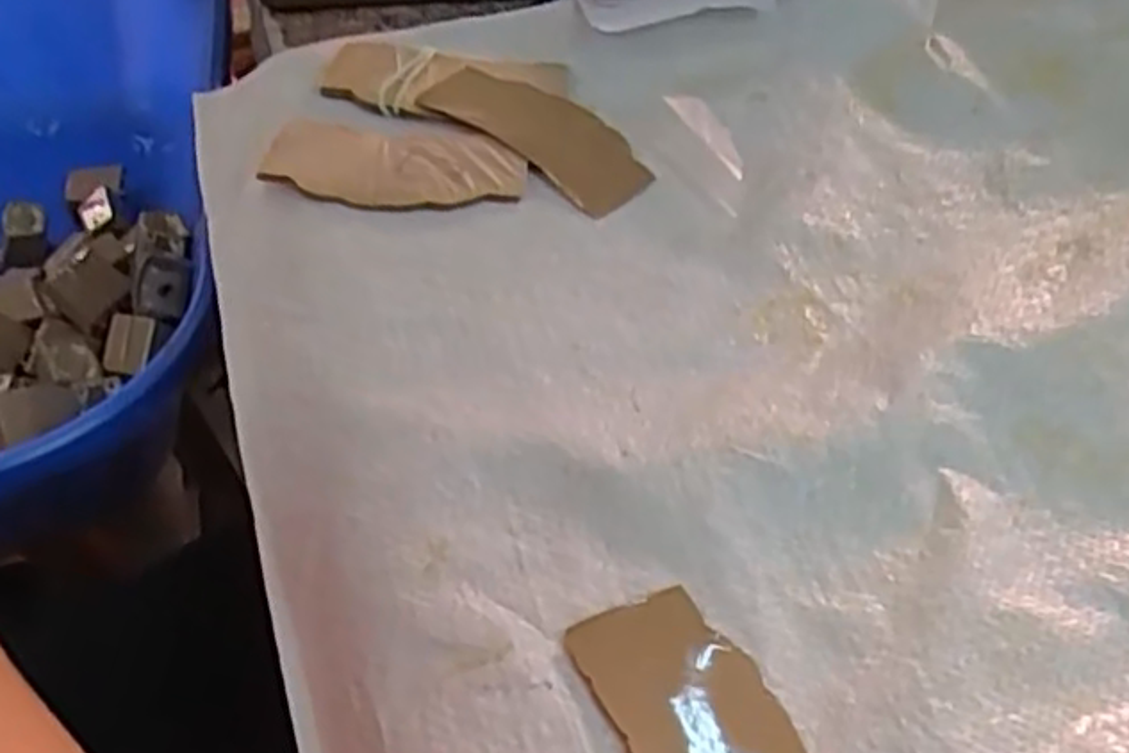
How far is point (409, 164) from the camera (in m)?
0.431
